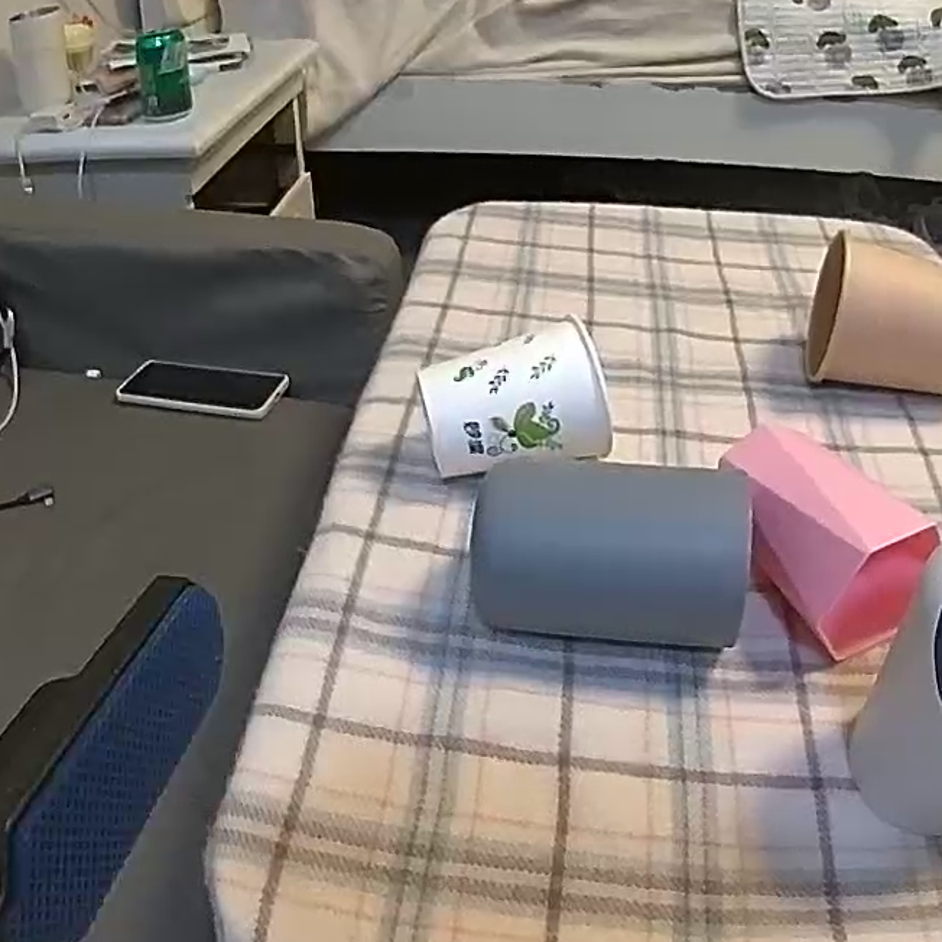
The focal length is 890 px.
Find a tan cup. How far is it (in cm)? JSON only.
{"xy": [893, 317], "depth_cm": 45.2}
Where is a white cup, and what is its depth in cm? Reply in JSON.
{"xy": [532, 395], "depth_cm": 39.6}
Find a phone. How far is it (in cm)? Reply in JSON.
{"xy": [178, 387], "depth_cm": 78.4}
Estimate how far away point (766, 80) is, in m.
1.388
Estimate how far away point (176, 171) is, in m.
0.946
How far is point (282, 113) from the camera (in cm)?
132.2
